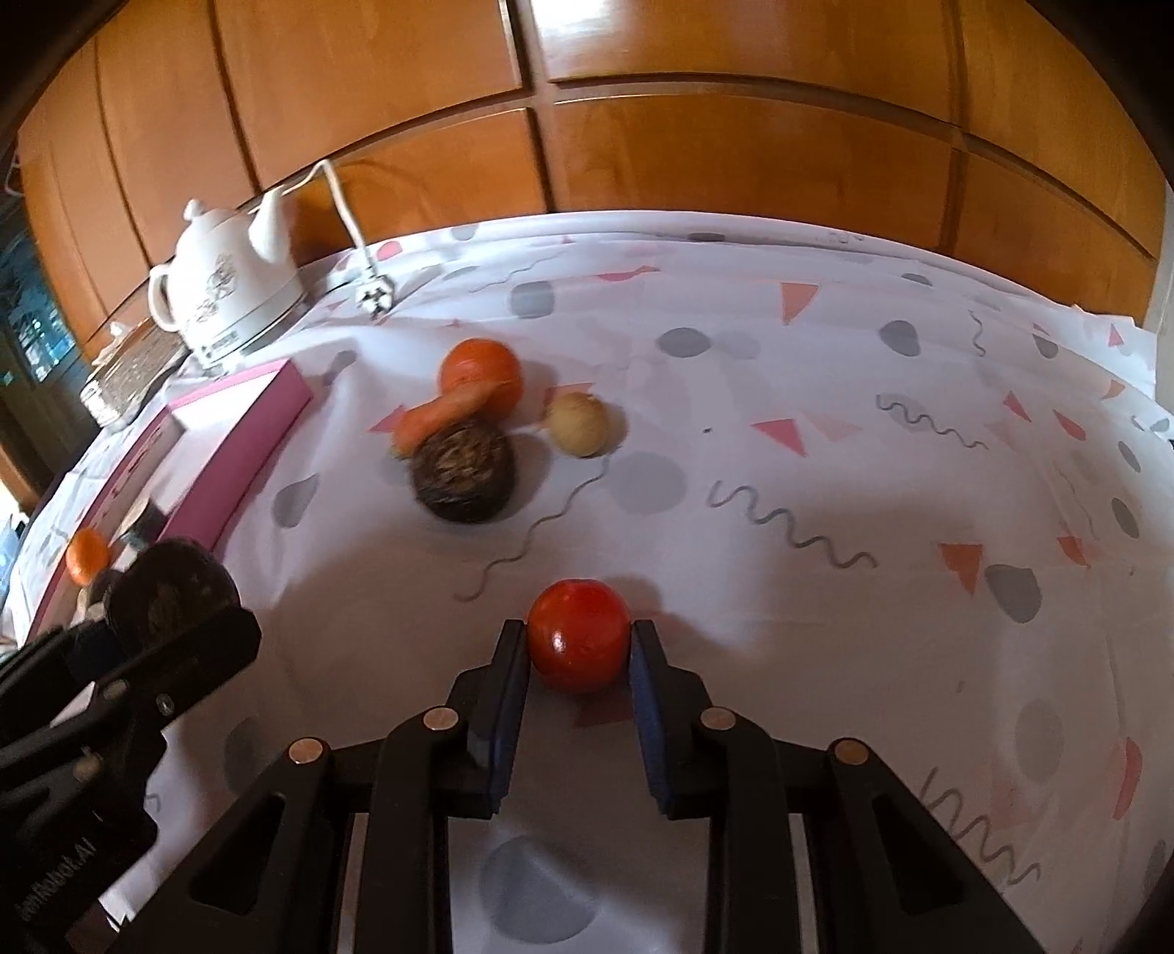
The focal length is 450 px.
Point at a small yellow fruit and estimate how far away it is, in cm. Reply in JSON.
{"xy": [577, 419], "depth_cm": 17.3}
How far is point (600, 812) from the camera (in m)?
0.096
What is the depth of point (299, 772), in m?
0.058
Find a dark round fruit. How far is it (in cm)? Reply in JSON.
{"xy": [462, 472], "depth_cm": 15.6}
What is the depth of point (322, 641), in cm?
13.6
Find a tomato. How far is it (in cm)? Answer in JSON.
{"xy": [577, 627], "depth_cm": 11.0}
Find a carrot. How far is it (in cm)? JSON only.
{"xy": [467, 398], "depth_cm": 17.4}
